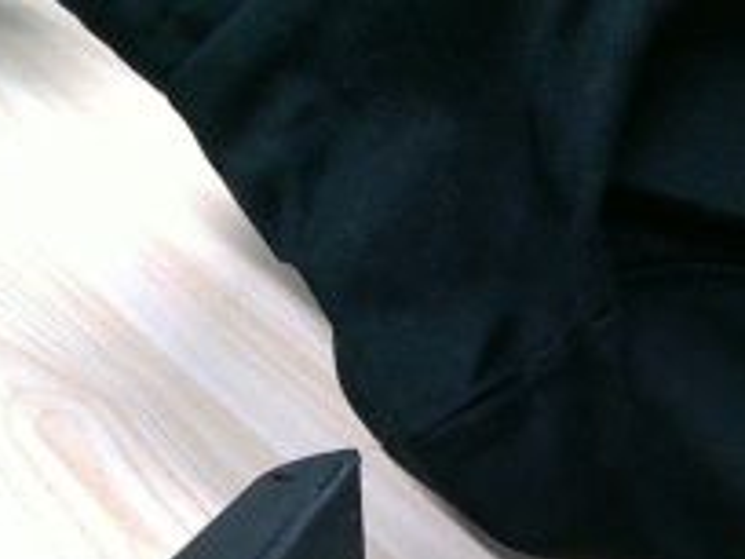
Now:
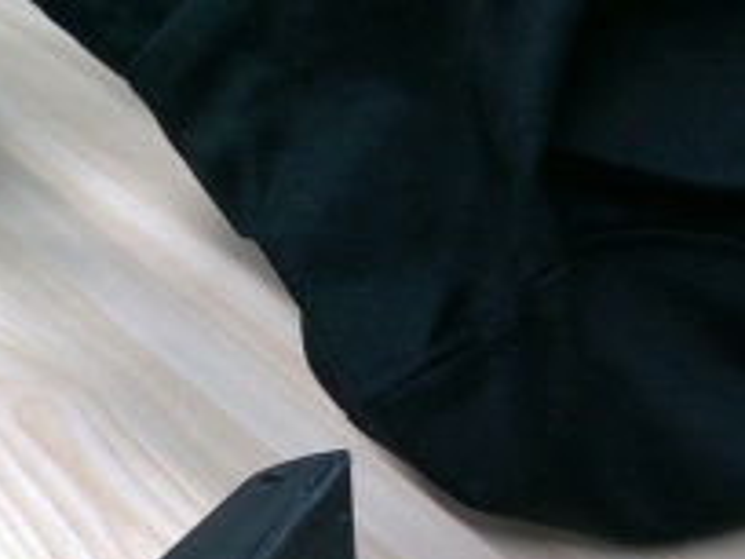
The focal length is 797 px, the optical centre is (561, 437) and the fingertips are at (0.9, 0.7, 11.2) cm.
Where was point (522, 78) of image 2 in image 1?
[584, 110]
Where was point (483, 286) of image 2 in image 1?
[530, 320]
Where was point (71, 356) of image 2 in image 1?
[94, 366]
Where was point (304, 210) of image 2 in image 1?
[348, 236]
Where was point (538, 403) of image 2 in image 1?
[585, 445]
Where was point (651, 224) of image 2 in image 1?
[706, 260]
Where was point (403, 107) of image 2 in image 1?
[453, 133]
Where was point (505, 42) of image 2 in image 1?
[568, 71]
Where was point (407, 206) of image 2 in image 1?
[452, 234]
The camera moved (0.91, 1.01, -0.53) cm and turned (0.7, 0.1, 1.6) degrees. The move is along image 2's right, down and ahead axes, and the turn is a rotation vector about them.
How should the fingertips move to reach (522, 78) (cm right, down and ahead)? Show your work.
Match in image 1: (584, 110)
Lens distortion: small
Corrected for the turn = (584, 110) rotated by (-0.7, -0.1, -1.6) degrees = (574, 121)
Shift in x = 574 − 522 = 52 px
Pixels from centre = 574 − 561 = 13 px
Depth = (focal length × move right − pixels from centre × move ahead) / shift = (797 × 0.91 − 13 × (-0.53)) / 52 = (725.27 − (-6.89)) / 52 = 732.16 / 52 = 14.1 cm
Right of the camera = (x − centre x) × depth / focal length = (522 − 561) × 14.1 / 797 = -0.7 cm
Down from the camera = (y − centre y) × depth / focal length = (78 − 437) × 14.1 / 797 = -6.4 cm
From the fingertips = (right, down, depth) − fingertips = (-0.7, -6.4, 14.1) − (0.9, 0.7, 11.2) = (-1.6, -7.1, 2.9) cm
Between the fingers? no
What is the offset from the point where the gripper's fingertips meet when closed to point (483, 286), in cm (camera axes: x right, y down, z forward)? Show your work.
Match in image 1: (530, 320)
Lens distortion: small
Corrected for the turn = (530, 320) rotated by (-0.7, -0.1, -1.6) degrees = (526, 331)
Shift in y = 331 − 286 = 45 px
Pixels from centre = 331 − 437 = -106 px
Depth = (focal length × move down − pixels from centre × move ahead) / shift = (797 × 1.01 − (-106) × (-0.53)) / 45 = (804.97 − 56.18) / 45 = 748.79 / 45 = 16.6 cm
Right of the camera = (x − centre x) × depth / focal length = (483 − 561) × 16.6 / 797 = -1.6 cm
Down from the camera = (y − centre y) × depth / focal length = (286 − 437) × 16.6 / 797 = -3.1 cm
From the fingertips = (right, down, depth) − fingertips = (-1.6, -3.1, 16.6) − (0.9, 0.7, 11.2) = (-2.5, -3.8, 5.4) cm
Between the fingers? no
